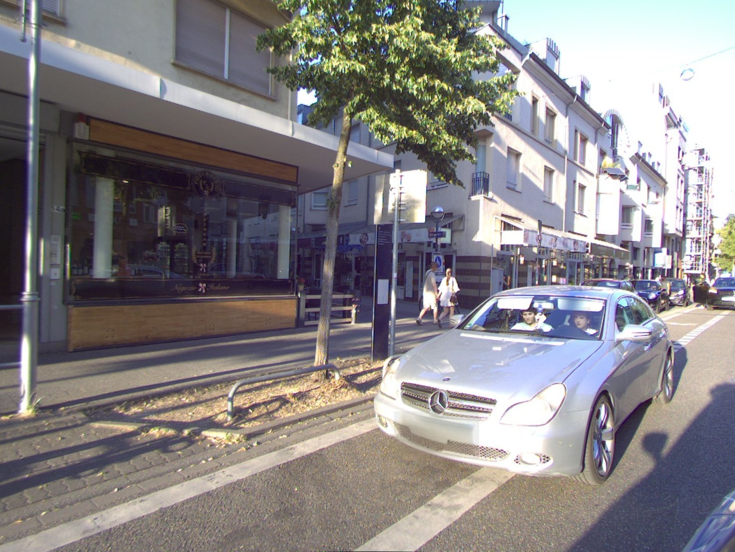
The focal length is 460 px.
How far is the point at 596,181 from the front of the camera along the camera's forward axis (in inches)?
1075

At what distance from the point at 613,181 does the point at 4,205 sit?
29687mm

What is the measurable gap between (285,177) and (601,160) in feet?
80.2

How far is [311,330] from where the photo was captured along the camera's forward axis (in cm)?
1026

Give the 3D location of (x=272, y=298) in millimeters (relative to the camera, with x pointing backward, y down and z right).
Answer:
(-10039, 470, -2078)

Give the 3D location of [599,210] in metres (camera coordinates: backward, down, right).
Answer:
(-28.30, -3.94, 14.52)

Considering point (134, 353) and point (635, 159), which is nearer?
point (134, 353)

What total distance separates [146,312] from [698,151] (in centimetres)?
6484

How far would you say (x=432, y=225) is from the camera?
697 inches

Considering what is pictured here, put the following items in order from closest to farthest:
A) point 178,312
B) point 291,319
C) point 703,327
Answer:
point 178,312 < point 291,319 < point 703,327

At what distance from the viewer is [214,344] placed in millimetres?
8211

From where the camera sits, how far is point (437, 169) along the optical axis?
7.06m

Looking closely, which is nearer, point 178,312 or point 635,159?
point 178,312

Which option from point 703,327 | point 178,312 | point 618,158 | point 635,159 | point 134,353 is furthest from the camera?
point 635,159

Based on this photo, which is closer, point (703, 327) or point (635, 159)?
point (703, 327)

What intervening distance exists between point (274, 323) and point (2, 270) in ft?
17.8

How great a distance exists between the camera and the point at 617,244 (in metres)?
26.2

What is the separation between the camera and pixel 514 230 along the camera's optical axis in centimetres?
1802

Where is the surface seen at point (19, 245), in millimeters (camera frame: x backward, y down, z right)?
(-8925, -567, -6746)

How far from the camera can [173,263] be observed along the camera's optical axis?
56.7 feet

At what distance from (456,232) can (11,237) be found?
46.6 ft

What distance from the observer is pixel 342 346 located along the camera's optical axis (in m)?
8.86

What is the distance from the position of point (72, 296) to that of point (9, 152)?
326cm
